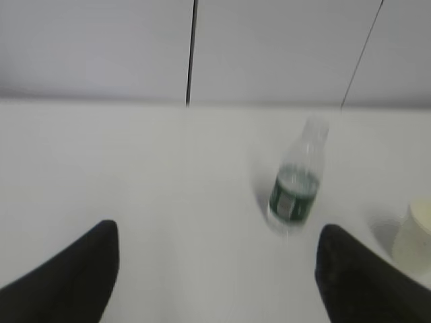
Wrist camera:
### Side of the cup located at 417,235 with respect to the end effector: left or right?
Right.

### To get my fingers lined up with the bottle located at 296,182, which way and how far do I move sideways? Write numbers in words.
Ten centimetres to the right.

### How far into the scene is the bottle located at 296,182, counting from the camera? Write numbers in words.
Forty-two centimetres.

